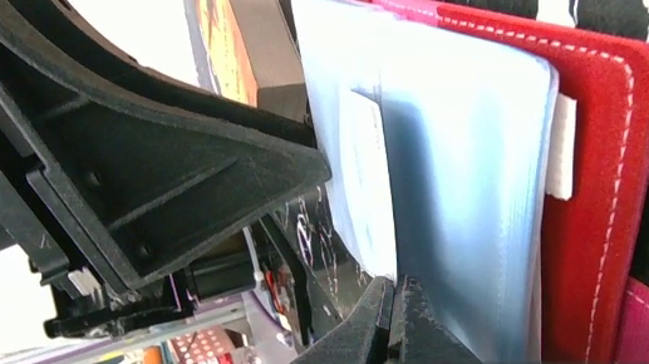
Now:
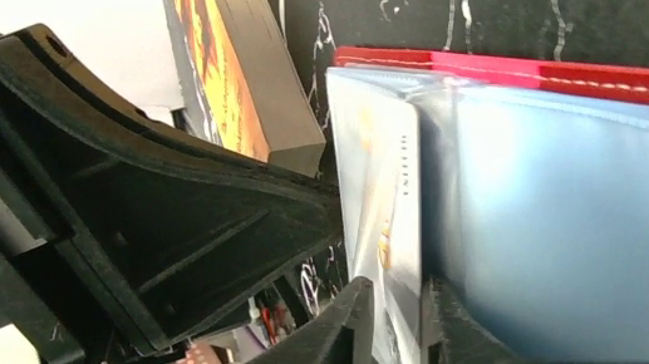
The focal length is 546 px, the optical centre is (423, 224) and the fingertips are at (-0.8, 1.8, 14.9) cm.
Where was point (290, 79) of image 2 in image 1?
[280, 27]
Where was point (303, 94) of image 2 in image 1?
[290, 40]
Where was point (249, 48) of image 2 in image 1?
[245, 4]
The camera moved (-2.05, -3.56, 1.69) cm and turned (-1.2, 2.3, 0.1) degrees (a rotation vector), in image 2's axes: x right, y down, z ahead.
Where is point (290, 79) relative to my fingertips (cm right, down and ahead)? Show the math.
Same point in image 1: (280, 27)
Lens distortion: small
Corrected for the turn = (280, 27) rotated by (1.2, -2.3, -0.1) degrees = (255, 12)
Shift in y = 12 - 79 = -67 px
Pixels from centre = 12 - 224 = -212 px
Depth = (focal length * move down - pixels from centre * move ahead) / shift = (546 * (-3.56) - (-212) * 1.69) / (-67) = (-1943.76 - (-358.28)) / (-67) = -1585.48 / (-67) = 23.7 cm
Right of the camera = (x - centre x) * depth / focal length = (290 - 423) * 23.7 / 546 = -5.8 cm
Down from the camera = (y - centre y) * depth / focal length = (79 - 224) * 23.7 / 546 = -6.3 cm
From the fingertips = (right, down, depth) - fingertips = (-5.8, -6.3, 23.7) - (-0.8, 1.8, 14.9) = (-5.0, -8.1, 8.8) cm
Would closing now pinch that exact spot? no
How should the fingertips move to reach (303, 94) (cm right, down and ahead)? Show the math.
Same point in image 1: (290, 40)
Lens distortion: small
Corrected for the turn = (290, 40) rotated by (1.2, -2.3, -0.1) degrees = (265, 25)
Shift in y = 25 - 94 = -69 px
Pixels from centre = 25 - 224 = -199 px
Depth = (focal length * move down - pixels from centre * move ahead) / shift = (546 * (-3.56) - (-199) * 1.69) / (-69) = (-1943.76 - (-336.31)) / (-69) = -1607.45 / (-69) = 23.3 cm
Right of the camera = (x - centre x) * depth / focal length = (303 - 423) * 23.3 / 546 = -5.1 cm
Down from the camera = (y - centre y) * depth / focal length = (94 - 224) * 23.3 / 546 = -5.5 cm
From the fingertips = (right, down, depth) - fingertips = (-5.1, -5.5, 23.3) - (-0.8, 1.8, 14.9) = (-4.3, -7.3, 8.4) cm
Would closing now pinch that exact spot? no
